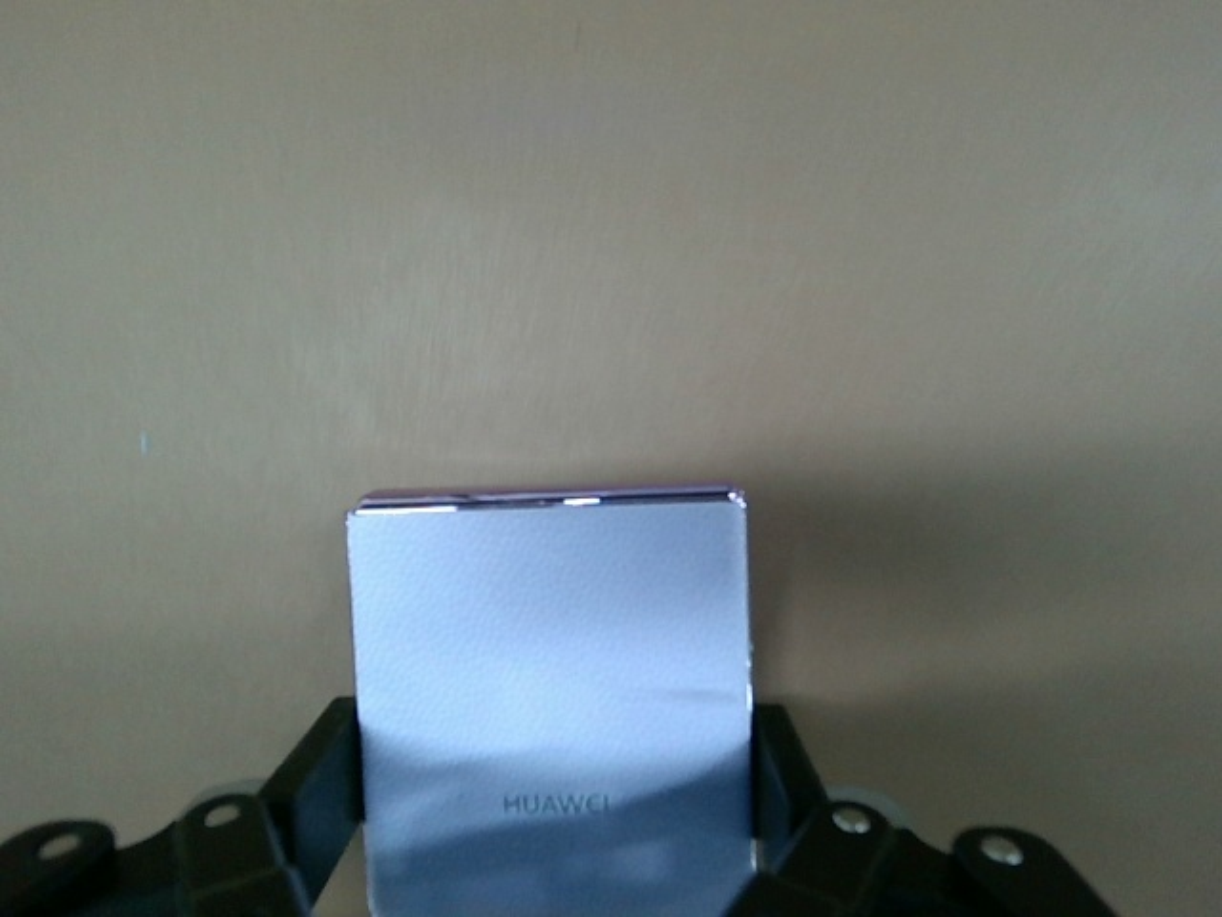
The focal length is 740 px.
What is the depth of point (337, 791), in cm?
13.3
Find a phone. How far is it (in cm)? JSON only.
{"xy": [554, 639], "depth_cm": 13.7}
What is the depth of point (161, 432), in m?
0.162
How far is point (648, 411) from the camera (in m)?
0.156
